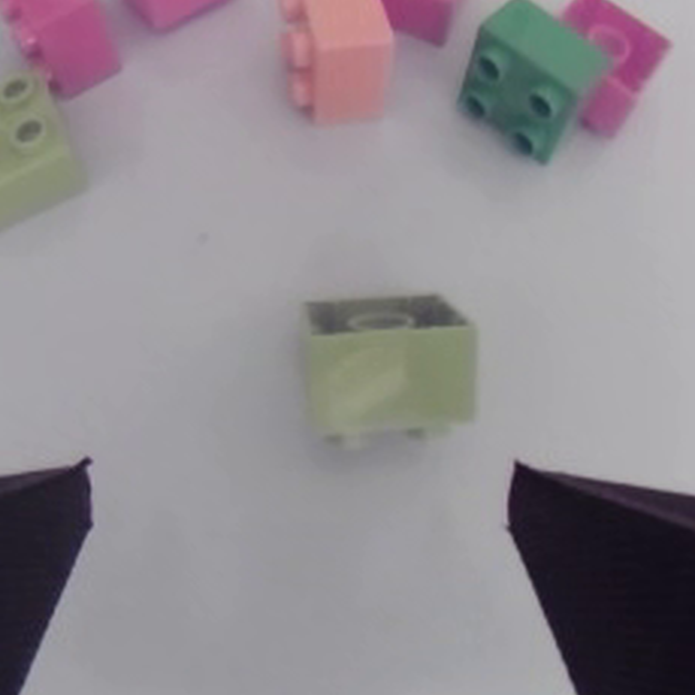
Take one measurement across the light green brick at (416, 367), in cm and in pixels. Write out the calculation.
Actual span ≈ 3.0 cm
Endpoints: (311, 373), (477, 364)
Span in the image = √((477 - 311)² + (373 - 364)²) = 166 px
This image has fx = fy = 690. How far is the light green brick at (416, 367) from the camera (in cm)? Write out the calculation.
Depth = focal length × actual span / span in the image = 690 × 3.0 / 166 = 12.5 cm
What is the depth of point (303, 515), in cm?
14.4
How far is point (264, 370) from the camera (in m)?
0.156
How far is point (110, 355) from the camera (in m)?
0.157
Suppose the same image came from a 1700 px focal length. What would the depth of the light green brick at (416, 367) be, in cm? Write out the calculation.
Depth = focal length × actual span / span in the image = 1700 × 3.0 / 166 = 30.7 cm
